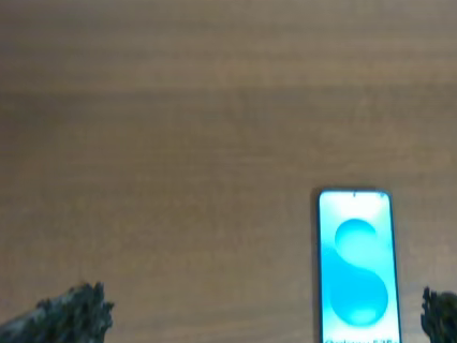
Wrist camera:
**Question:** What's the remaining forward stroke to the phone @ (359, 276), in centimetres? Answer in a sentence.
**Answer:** Ignoring sideways offset, the phone @ (359, 276) is ahead of the fingertips along the approach axis by 19 centimetres.

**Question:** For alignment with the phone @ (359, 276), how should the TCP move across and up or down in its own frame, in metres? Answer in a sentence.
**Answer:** In gripper coordinates, pointing the fingers straight at the phone @ (359, 276) calls for a shift of 0.08 metres to the right and 0.15 metres down.

